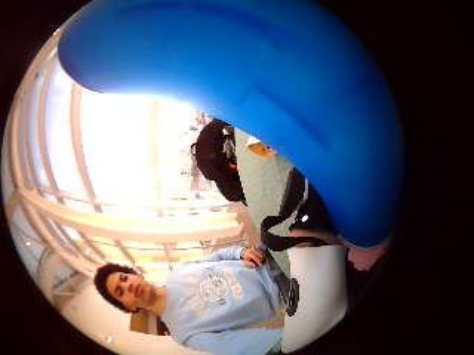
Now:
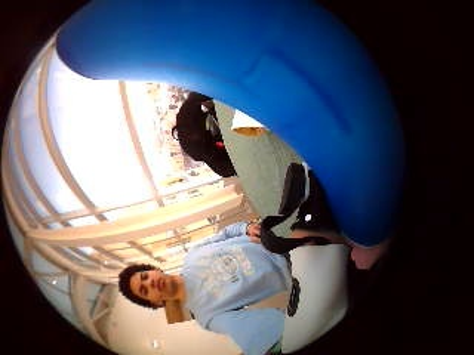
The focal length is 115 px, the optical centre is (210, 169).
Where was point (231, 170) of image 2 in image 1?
[240, 195]
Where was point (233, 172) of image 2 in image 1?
[241, 196]
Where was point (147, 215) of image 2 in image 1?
[143, 221]
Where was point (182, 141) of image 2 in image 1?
[199, 158]
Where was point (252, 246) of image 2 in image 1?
[245, 270]
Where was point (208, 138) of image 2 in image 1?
[222, 159]
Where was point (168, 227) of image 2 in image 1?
[160, 238]
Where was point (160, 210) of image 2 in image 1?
[157, 221]
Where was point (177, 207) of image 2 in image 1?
[174, 222]
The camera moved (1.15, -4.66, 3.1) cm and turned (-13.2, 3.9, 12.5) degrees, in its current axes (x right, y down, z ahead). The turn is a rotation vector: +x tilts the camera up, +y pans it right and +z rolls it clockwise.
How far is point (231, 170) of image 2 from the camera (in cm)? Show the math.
Match in image 1: (240, 195)
Lens distortion: small
With the camera's turn undone = (240, 195) rotated by (13.2, -3.9, -12.5) degrees = (233, 162)
Parallax in y = 162 − 170 = -8 px, too small to triangulate
Depth ≈ 81.6 cm
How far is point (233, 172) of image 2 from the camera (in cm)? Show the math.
Match in image 1: (241, 196)
Lens distortion: small
With the camera's turn undone = (241, 196) rotated by (13.2, -3.9, -12.5) degrees = (234, 163)
Parallax in y = 163 − 172 = -9 px, too small to triangulate
Depth ≈ 82.9 cm
